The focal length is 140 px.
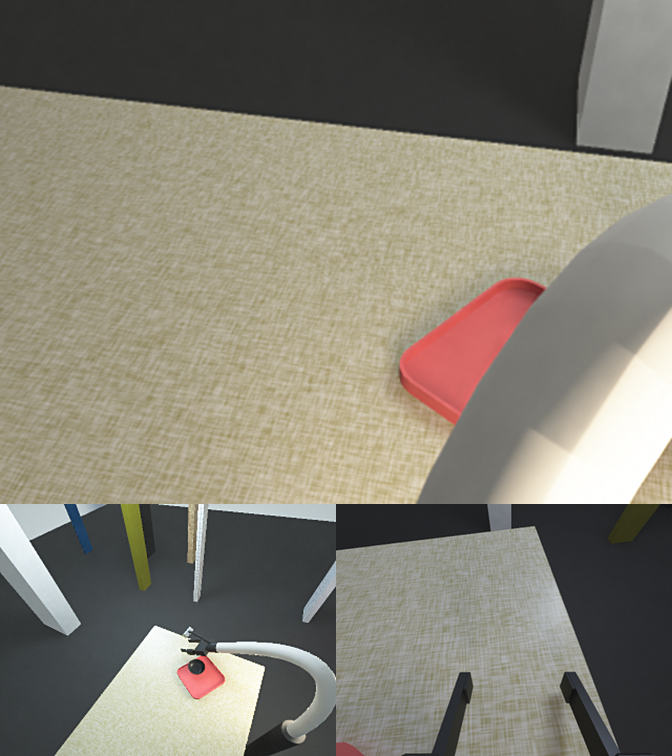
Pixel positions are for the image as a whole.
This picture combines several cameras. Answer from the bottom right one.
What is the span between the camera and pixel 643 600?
92.7 cm

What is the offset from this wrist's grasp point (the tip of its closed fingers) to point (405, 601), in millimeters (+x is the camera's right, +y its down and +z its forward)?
(-139, -77, 67)

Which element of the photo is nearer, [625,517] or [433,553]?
[433,553]

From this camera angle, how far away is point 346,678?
5.41 inches

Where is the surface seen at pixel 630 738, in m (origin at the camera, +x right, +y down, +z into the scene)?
(0.568, 0.488, 0.613)

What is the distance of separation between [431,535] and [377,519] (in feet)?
2.871

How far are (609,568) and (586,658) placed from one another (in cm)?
79.3

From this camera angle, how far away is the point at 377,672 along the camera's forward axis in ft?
0.453

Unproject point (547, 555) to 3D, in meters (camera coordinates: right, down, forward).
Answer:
(0.378, -0.646, 1.182)

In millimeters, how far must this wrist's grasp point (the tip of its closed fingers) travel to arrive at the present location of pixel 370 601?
214

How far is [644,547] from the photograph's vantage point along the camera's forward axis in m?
1.159

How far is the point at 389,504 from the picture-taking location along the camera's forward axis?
1.782 m

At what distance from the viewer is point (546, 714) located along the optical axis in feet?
0.376

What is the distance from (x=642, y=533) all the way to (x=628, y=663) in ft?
4.258

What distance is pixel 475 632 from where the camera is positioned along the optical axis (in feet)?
0.499

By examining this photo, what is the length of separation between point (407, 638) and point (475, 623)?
0.077m

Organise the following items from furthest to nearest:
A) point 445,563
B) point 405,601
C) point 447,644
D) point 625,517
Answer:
point 625,517 → point 445,563 → point 405,601 → point 447,644

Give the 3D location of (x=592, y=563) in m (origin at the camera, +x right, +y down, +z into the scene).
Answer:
(0.717, -0.535, 1.107)

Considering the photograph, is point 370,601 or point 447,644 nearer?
point 447,644

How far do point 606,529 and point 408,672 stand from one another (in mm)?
1875

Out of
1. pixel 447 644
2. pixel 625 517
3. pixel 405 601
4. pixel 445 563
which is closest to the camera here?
pixel 447 644

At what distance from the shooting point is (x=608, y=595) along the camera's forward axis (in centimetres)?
96.0

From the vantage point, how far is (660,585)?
3.199 ft

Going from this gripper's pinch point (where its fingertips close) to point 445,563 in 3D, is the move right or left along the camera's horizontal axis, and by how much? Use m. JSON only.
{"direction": "left", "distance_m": 0.099}

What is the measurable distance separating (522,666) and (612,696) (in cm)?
82.4
